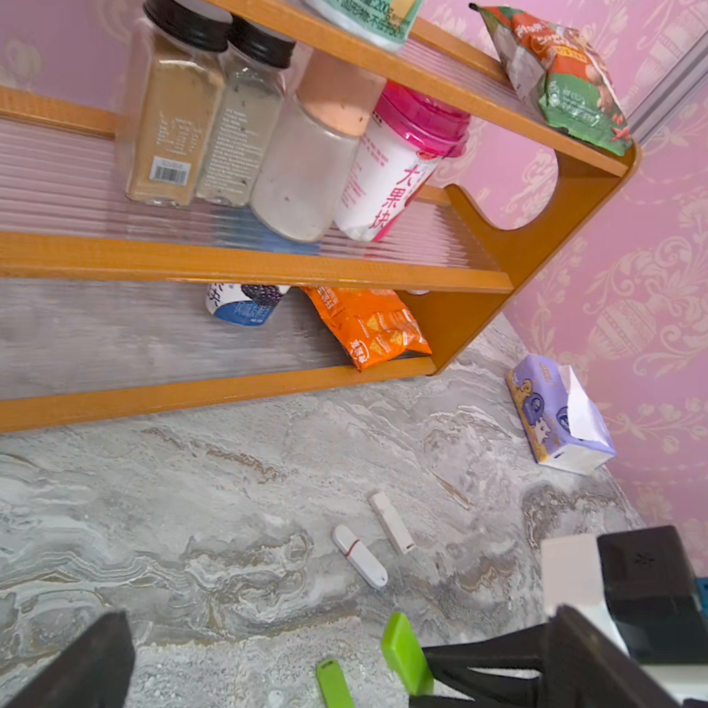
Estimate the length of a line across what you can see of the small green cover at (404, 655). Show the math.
Physical size ~ 3.9 cm
Opposite edges: (389, 622), (422, 694)
Size in pixels = sqrt((422 - 389)**2 + (694 - 622)**2) = 79 px
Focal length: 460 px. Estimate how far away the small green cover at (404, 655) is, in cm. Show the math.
Depth = focal length * physical size / size in pixels = 460 * 3.9 / 79 = 22.7 cm
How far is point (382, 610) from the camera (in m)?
0.381
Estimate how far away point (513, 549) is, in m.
0.491
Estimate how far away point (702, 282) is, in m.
0.635
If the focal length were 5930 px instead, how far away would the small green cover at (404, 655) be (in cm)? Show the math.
Depth = focal length * physical size / size in pixels = 5930 * 3.9 / 79 = 292.7 cm
